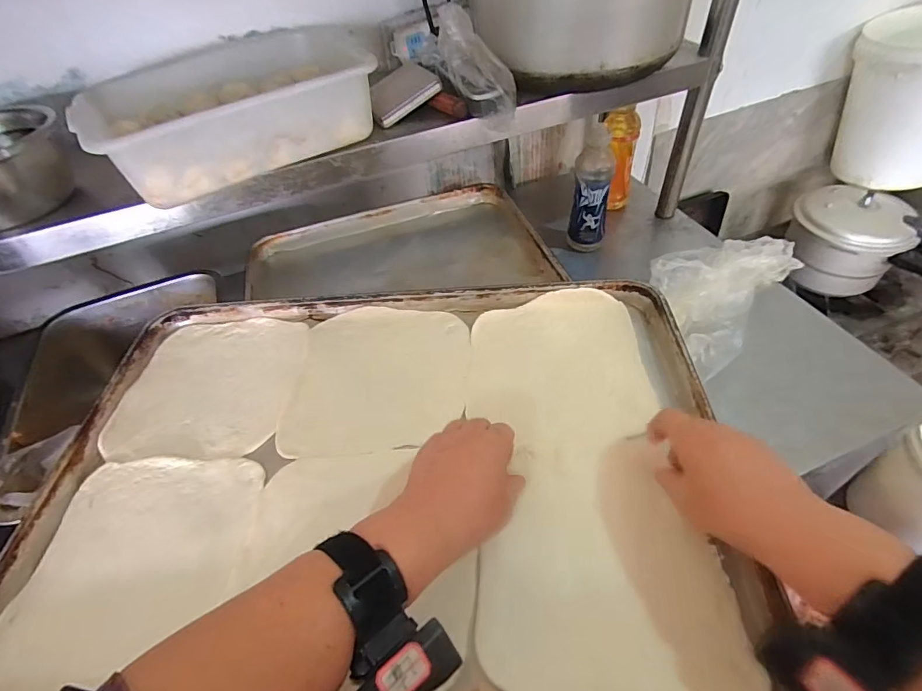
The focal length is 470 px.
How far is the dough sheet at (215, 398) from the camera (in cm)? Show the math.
Edge pixels: (102, 457), (307, 325)
True span: about 27.1 cm
Apparent span = sqrt((307 - 102)^2 + (457 - 325)^2) = 244 px
Distance from the camera = focal length * true span / apparent span = 470 * 27.1 / 244 = 52.2 cm
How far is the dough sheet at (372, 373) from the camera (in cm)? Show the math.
Edge pixels: (288, 404), (465, 404)
True span: about 18.9 cm
Apparent span = 465 - 288 = 177 px
Distance from the camera = focal length * true span / apparent span = 470 * 18.9 / 177 = 50.2 cm
